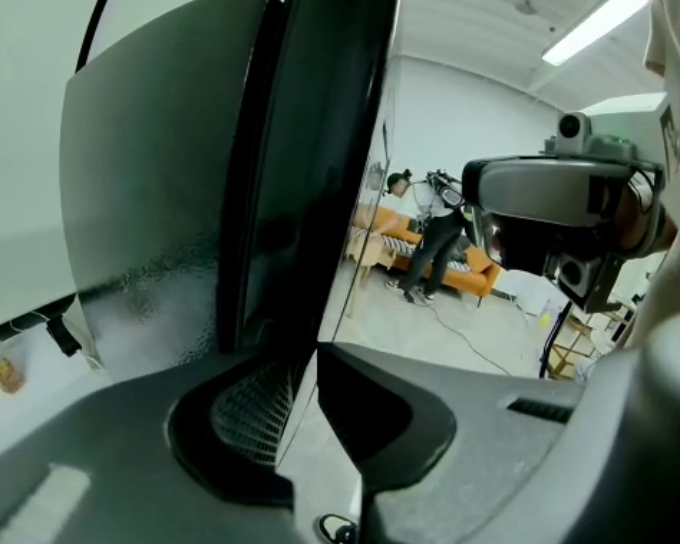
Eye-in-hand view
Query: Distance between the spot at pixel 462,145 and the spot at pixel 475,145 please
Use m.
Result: 0.18 m
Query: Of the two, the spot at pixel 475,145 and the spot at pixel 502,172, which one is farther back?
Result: The spot at pixel 475,145
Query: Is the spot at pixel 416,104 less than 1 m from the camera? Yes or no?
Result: No
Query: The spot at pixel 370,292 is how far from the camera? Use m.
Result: 2.02 m
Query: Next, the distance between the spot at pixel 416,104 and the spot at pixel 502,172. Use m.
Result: 3.06 m
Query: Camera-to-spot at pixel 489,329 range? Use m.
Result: 2.03 m
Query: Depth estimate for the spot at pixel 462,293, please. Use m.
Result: 2.54 m
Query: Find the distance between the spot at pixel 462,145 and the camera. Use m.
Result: 2.32 m
